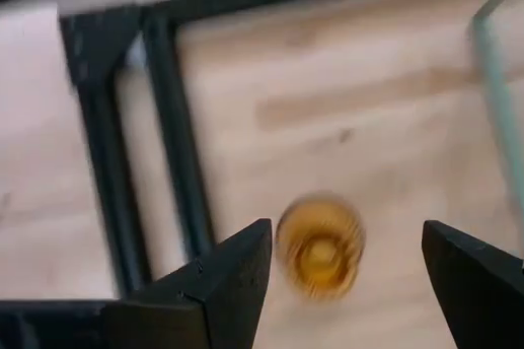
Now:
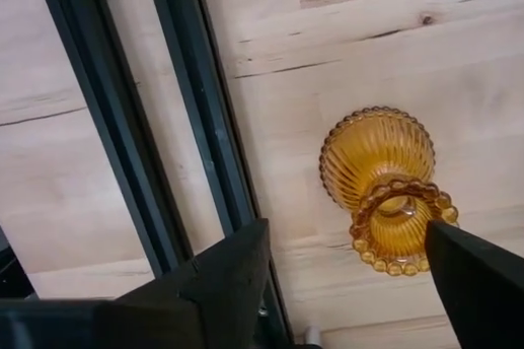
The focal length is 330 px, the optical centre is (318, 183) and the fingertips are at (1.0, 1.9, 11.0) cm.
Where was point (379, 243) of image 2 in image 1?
[314, 280]
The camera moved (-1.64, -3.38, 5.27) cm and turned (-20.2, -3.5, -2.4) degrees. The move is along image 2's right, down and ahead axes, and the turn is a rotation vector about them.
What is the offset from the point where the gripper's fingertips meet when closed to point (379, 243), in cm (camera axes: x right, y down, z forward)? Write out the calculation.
Match in image 1: (314, 280)
Lens distortion: small
With the camera's turn undone = (314, 280) rotated by (20.2, 3.5, 2.4) degrees = (333, 161)
Shift in y = 161 - 243 = -82 px
Pixels from centre = 161 - 183 = -22 px
Depth = (focal length × move down - pixels from centre × move ahead) / shift = (330 × (-3.38) - (-22) × 5.27) / (-82) = (-1115.4 - (-115.94)) / (-82) = -999.46 / (-82) = 12.2 cm
Right of the camera = (x - centre x) × depth / focal length = (379 - 318) × 12.2 / 330 = 2.3 cm
Down from the camera = (y - centre y) × depth / focal length = (243 - 183) × 12.2 / 330 = 2.2 cm
Offset = (right, down, depth) - fingertips = (2.3, 2.2, 12.2) - (1.0, 1.9, 11.0) = (1.3, 0.3, 1.2) cm
Between the fingers? maybe
